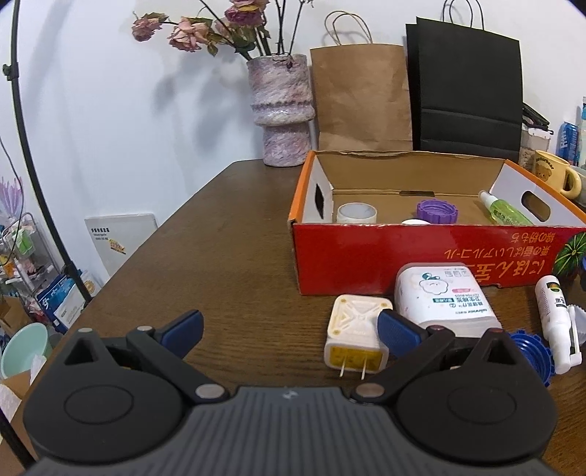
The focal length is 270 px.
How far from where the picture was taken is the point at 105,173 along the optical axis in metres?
0.800

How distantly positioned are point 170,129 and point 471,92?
76.9 centimetres

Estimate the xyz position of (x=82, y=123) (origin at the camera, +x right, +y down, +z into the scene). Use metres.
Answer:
(-0.754, -0.435, 0.700)

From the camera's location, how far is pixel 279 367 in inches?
6.97

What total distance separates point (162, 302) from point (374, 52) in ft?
1.932

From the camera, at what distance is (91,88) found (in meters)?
0.623

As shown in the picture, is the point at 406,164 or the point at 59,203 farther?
the point at 59,203

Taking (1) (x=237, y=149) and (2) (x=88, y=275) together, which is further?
(2) (x=88, y=275)

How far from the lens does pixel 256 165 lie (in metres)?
0.610

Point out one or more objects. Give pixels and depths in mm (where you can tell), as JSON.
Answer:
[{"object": "white tube", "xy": [556, 322]}, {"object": "white plug adapter", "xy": [357, 333], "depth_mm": 155}, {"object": "tape roll", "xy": [356, 213], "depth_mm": 318}, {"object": "green bottle", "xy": [504, 214], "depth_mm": 274}, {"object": "blue ridged cap", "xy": [530, 351]}, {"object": "red cardboard box", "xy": [421, 256], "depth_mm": 193}]

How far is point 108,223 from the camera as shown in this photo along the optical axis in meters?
0.913

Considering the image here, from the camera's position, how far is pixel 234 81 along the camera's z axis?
591 millimetres

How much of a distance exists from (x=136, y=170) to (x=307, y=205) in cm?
77.5

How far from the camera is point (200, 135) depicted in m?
0.683

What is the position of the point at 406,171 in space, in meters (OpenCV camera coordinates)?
(0.177, -0.112, 0.381)

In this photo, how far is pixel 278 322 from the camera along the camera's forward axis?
0.213 m

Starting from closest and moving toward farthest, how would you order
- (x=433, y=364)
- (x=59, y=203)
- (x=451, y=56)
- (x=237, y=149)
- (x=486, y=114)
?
(x=433, y=364)
(x=451, y=56)
(x=486, y=114)
(x=237, y=149)
(x=59, y=203)

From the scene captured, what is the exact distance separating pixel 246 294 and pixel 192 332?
125mm
